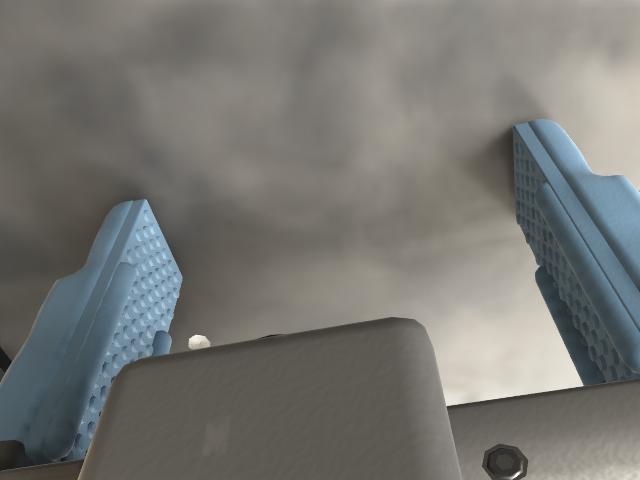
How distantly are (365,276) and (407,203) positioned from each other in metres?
0.027

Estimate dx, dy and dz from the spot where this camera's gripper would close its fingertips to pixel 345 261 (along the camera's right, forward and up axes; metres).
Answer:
(0.004, 0.011, -0.015)

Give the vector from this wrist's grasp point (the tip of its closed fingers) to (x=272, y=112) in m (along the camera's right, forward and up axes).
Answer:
(-0.015, -0.016, 0.022)

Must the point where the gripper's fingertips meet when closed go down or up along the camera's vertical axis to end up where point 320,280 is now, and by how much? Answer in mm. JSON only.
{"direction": "down", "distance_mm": 20}

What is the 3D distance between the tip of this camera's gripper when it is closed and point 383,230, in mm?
16

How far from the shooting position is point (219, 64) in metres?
0.135

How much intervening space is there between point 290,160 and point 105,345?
63mm

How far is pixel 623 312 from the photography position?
0.300ft

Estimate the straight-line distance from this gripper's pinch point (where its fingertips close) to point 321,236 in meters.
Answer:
0.010

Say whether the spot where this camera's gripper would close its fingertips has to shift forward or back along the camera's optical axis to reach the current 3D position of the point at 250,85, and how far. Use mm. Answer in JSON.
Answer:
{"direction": "back", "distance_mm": 20}

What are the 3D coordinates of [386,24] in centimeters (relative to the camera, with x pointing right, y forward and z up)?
(1.4, 13.0, 4.7)

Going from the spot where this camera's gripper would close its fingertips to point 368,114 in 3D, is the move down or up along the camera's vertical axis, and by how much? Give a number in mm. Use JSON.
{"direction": "up", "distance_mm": 21}

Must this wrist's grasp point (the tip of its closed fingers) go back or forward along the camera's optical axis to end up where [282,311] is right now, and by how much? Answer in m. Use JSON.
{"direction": "forward", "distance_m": 0.022}

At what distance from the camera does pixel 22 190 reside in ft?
0.506

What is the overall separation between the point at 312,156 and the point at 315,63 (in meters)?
0.024

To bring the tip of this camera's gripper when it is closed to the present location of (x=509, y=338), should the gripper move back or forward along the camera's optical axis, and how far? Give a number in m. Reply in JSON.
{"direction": "forward", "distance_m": 0.029}

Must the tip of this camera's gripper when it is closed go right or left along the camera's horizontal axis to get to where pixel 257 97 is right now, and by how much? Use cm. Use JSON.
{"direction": "left", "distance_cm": 1.8}

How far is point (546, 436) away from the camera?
2.62 inches

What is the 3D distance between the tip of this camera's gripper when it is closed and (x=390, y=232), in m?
0.018

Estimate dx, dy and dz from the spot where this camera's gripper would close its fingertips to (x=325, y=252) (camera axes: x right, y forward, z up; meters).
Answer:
(-0.002, 0.009, -0.012)
